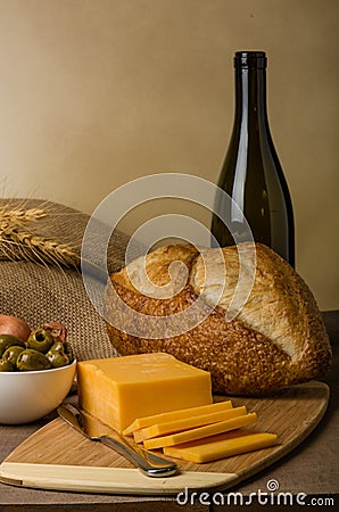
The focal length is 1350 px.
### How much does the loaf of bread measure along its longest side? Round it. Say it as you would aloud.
Nineteen centimetres

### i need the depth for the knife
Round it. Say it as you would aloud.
One hundred centimetres

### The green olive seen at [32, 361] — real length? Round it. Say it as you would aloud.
Three centimetres

